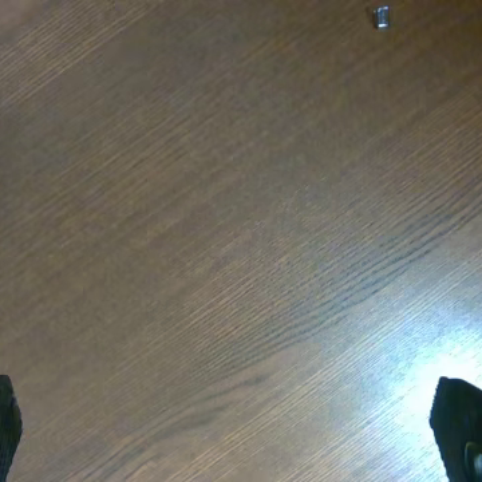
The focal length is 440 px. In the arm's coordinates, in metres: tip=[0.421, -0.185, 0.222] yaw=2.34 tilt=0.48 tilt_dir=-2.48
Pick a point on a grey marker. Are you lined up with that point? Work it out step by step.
Grey marker: pixel (383, 26)
Spot straight below the gripper: (213, 300)
Offset right in the picture ≈ 0.132 m
Offset up in the picture ≈ 0.216 m
Picture right, in the arm's axes = (cos(yaw), sin(yaw)) = (cos(2.34), sin(2.34)) = (-0.696, 0.718)
Picture up, in the arm's axes = (-sin(yaw), cos(yaw)) = (-0.718, -0.696)
Move = offset right × picture right + offset up × picture up = 0.132 × (-0.696, 0.718) + 0.216 × (-0.718, -0.696) = (-0.247, -0.056) m
Goal = tip + move = (0.421, -0.185) + (-0.247, -0.056) = (0.174, -0.241) m
Distance to move = √((-0.247)² + (-0.056)²) = 0.253 m
Lined up (within 0.02 m)? 0.253 ≥ 0.02, so no
